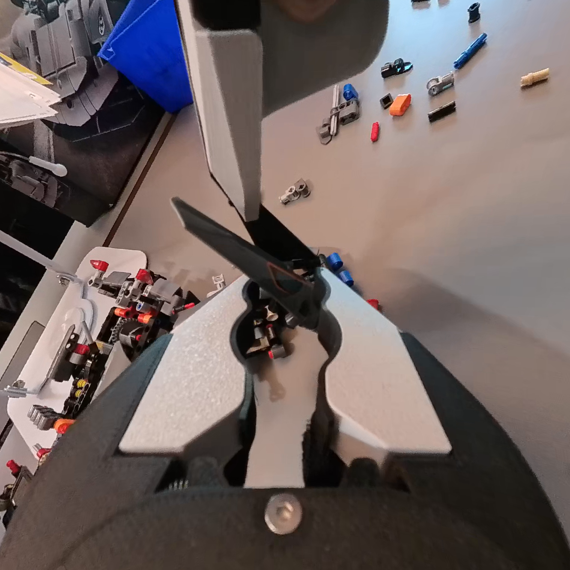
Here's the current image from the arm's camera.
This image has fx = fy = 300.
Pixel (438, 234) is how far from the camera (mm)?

170 millimetres.

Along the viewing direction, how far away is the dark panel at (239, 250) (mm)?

117 millimetres.

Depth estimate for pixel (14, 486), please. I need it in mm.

211 millimetres.

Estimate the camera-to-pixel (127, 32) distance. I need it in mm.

368 millimetres.

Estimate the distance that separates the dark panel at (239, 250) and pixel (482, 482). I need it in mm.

97 millimetres.

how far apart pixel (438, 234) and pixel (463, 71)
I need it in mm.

126 millimetres.

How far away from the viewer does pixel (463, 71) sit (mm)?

211 millimetres.

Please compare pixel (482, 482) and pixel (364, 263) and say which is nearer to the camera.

Pixel (482, 482).

